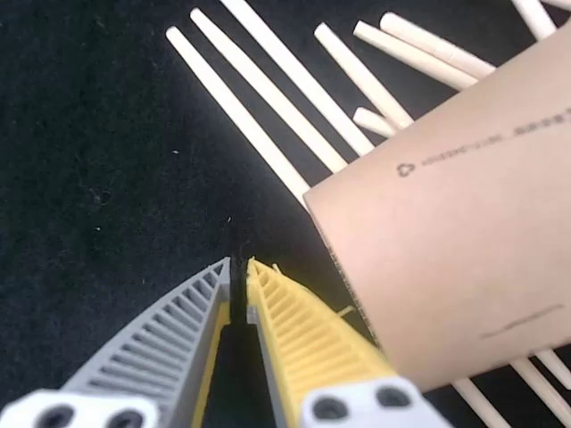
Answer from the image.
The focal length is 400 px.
### From this vantage point, how far off is the surface at (235, 352) (mm)? No need to be exact.
144

### Is the surface at (211, 320) more in the foreground than the surface at (27, 233)? Return a boolean.
true

### Camera distance of the surface at (203, 42) (mm)? No need to be exact.
147

### How far away from the viewer does the surface at (40, 241) sit (mm)? No need to be exact.
146

### How far into the scene is the surface at (103, 144), counting from the camera (mm)? No need to be exact.
147

